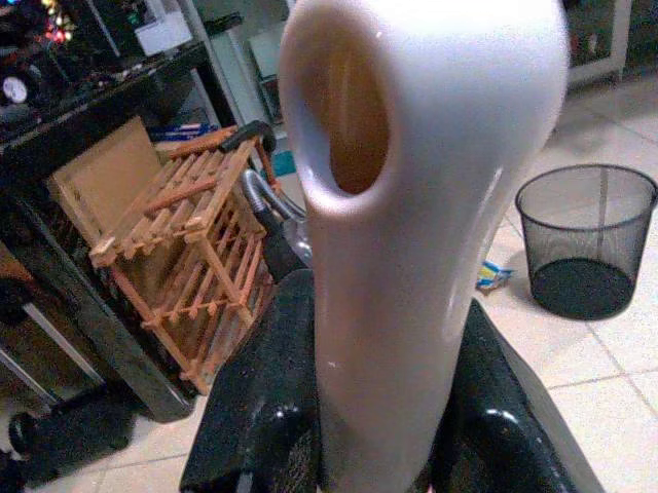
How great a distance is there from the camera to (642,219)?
79.9 cm

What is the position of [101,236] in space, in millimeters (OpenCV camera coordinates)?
(-503, -22, 915)

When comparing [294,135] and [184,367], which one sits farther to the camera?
[184,367]

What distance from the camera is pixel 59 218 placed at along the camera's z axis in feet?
2.730

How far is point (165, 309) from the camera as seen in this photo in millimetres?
956

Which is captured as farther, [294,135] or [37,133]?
[37,133]

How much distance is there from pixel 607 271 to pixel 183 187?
3.167ft

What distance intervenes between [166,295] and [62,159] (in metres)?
0.371

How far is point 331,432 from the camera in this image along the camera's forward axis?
62 millimetres

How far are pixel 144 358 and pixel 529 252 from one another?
0.899 meters

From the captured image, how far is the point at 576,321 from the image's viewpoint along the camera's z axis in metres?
0.928

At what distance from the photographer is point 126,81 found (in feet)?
3.832

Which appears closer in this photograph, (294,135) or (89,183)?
(294,135)

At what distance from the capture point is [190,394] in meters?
1.030

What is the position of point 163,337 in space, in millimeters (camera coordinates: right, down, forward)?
(-378, 206, 947)

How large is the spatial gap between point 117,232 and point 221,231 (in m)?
0.316

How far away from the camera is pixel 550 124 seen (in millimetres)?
62
